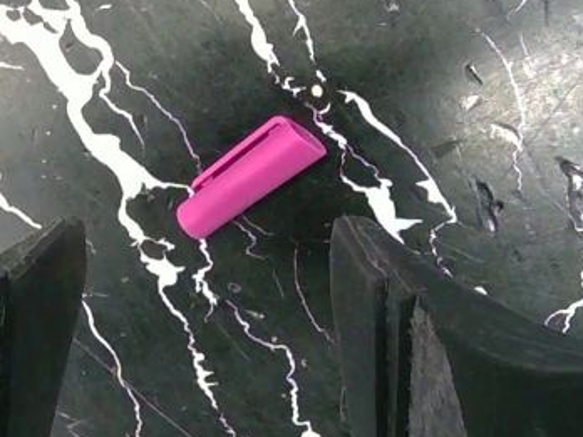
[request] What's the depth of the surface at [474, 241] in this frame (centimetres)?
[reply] approx. 17.4 cm
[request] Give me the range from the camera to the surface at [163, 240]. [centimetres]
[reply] approx. 18.5 cm
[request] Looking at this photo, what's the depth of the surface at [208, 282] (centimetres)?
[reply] approx. 18.8 cm
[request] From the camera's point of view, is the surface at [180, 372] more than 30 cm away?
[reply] no
